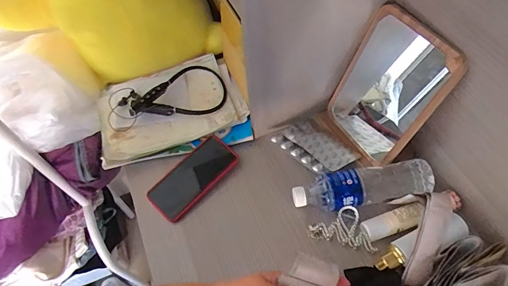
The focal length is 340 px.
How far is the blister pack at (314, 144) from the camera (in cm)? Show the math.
Edge pixels: (270, 138), (358, 157)
Physical size parallel to the image plane ~ 16.5 cm
Size in the image = sqrt((358 - 270)**2 + (157 - 138)**2) = 90 px
Depth = focal length * physical size / size in the image = 340 * 16.5 / 90 = 62.3 cm
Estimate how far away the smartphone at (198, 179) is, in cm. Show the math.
Edge pixels: (158, 211), (226, 144)
Physical size parallel to the image plane ~ 17.0 cm
Size in the image = sqrt((226 - 158)**2 + (211 - 144)**2) = 95 px
Depth = focal length * physical size / size in the image = 340 * 17.0 / 95 = 60.8 cm
